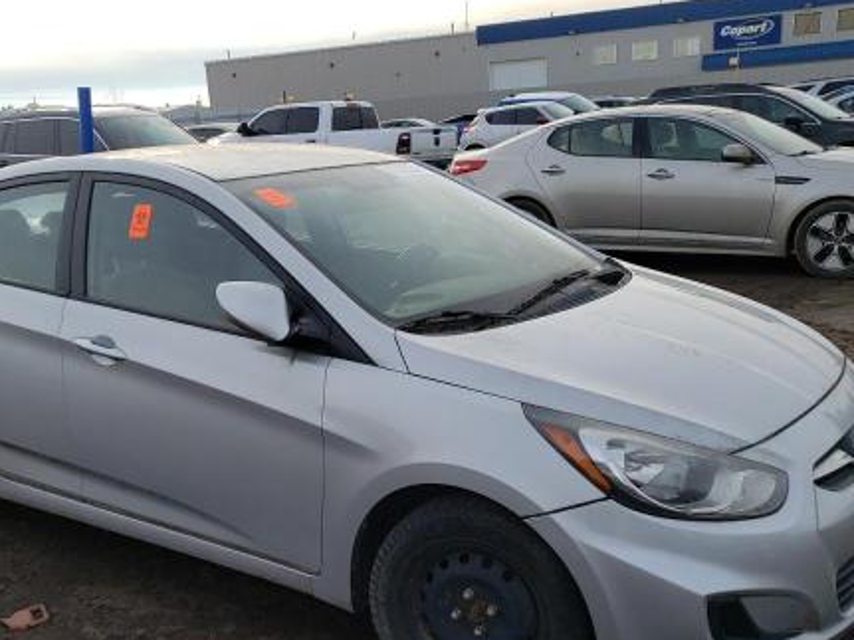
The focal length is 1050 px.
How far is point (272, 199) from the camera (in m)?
3.666
